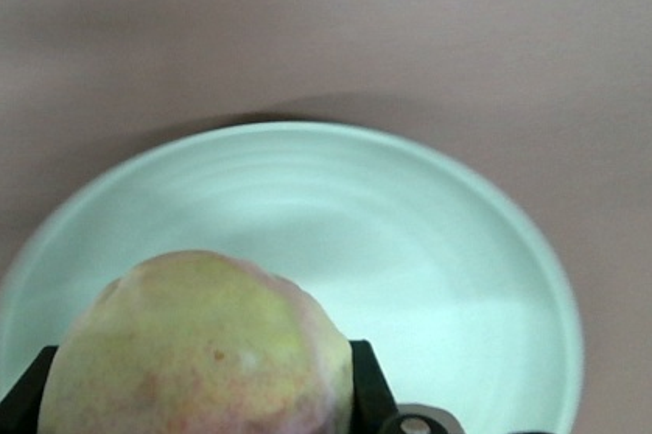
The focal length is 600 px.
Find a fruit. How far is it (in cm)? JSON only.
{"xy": [199, 397], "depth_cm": 10.6}
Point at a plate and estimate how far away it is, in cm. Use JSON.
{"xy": [424, 263], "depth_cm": 24.0}
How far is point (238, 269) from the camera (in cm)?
12.9
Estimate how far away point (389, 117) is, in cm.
22.6
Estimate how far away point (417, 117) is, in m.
0.226
